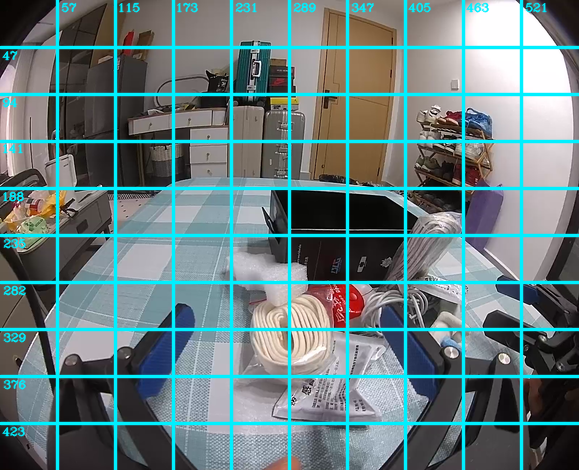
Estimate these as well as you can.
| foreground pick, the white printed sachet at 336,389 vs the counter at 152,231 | The white printed sachet |
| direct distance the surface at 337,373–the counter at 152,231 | 316mm |
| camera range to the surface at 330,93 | 1987mm |
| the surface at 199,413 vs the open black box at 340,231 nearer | The surface at 199,413 |
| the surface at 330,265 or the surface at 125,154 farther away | The surface at 125,154 |
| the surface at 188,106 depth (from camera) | 1520mm |
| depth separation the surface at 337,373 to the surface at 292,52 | 1561mm |
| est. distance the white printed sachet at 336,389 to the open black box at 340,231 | 128mm |
